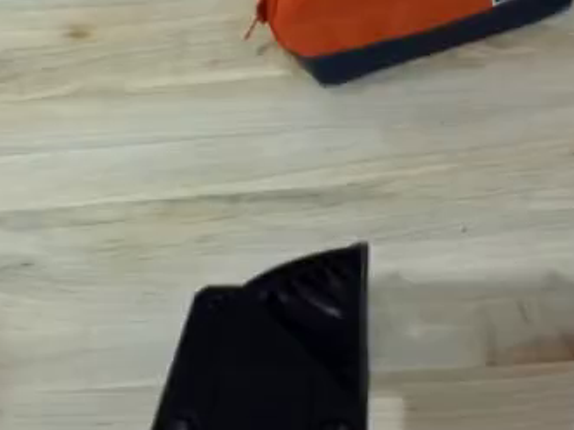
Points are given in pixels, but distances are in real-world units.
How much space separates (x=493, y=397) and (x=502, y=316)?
0.056 m

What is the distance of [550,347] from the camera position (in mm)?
413

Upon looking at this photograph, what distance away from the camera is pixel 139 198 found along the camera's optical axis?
0.512 meters

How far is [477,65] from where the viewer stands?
1.556ft

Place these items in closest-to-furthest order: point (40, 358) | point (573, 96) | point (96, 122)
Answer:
point (573, 96) → point (40, 358) → point (96, 122)

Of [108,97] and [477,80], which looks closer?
[477,80]

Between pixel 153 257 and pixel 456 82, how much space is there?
0.268 m

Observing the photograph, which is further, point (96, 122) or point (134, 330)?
point (96, 122)

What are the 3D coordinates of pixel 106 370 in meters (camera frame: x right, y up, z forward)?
(-0.130, -0.114, 0.484)

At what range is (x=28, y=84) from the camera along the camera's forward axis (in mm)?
563

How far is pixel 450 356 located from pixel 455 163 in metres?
0.141

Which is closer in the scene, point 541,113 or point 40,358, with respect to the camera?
point 541,113

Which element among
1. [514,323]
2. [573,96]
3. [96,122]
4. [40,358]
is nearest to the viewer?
[514,323]

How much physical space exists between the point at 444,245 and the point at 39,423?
0.323 m

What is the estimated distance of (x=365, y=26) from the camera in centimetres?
44.7

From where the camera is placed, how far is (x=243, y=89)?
1.692 feet

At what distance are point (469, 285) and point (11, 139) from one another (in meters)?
0.388

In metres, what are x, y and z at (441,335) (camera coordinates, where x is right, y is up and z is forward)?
(0.108, -0.085, 0.432)

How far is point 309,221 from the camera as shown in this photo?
47.5cm

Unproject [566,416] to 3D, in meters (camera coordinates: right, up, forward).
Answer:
(0.186, -0.135, 0.401)

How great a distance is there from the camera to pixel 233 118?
51.1 centimetres

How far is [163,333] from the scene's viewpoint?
0.480 meters

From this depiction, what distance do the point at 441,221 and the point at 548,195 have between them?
0.262 ft
